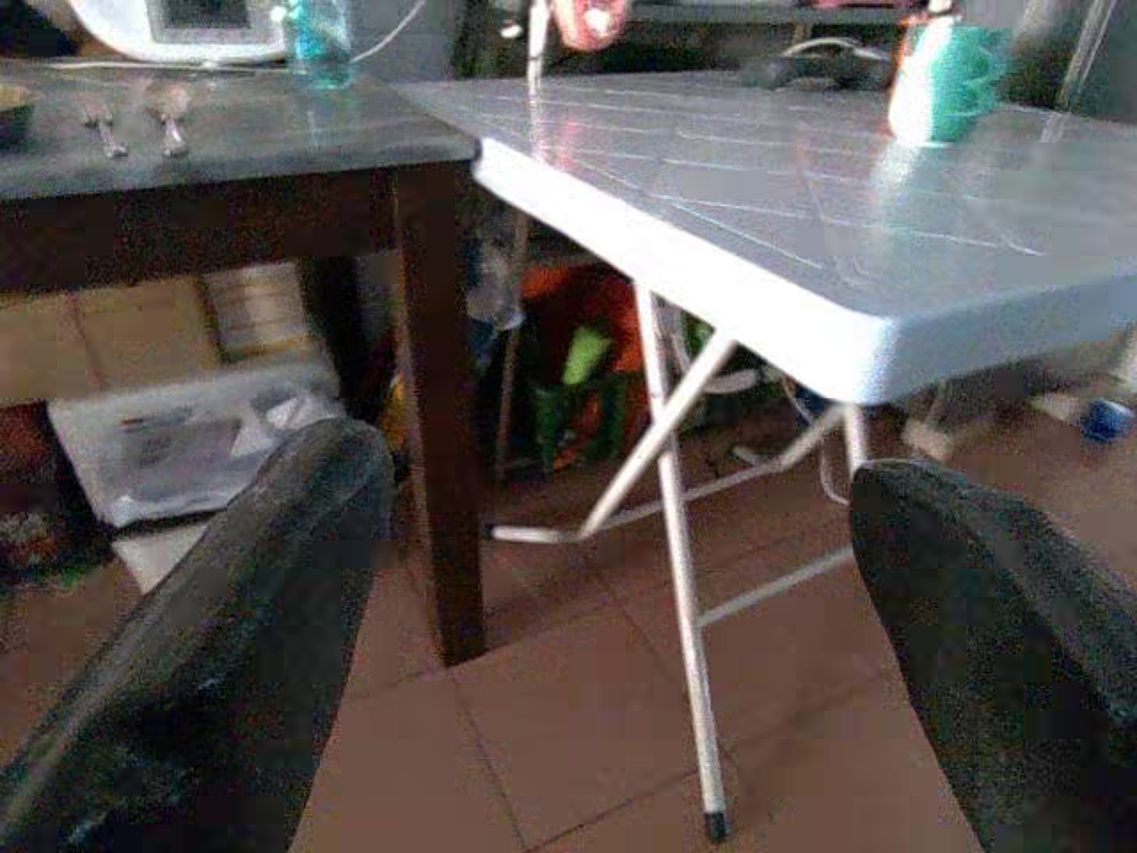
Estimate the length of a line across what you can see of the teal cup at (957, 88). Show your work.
Actual size ≈ 9.2 cm
Edge pixels: (897, 72), (998, 100)
Size in the image = sqrt((998 - 897)^2 + (100 - 72)^2) = 105 px
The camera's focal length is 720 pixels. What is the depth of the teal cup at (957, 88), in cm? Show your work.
Depth = focal length * actual size / size in the image = 720 * 9.2 / 105 = 63.1 cm
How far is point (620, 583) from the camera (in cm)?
117.9
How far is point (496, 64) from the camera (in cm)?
103.8
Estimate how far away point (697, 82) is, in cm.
94.9
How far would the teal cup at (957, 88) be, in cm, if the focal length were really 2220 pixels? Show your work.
Depth = focal length * actual size / size in the image = 2220 * 9.2 / 105 = 194.5 cm
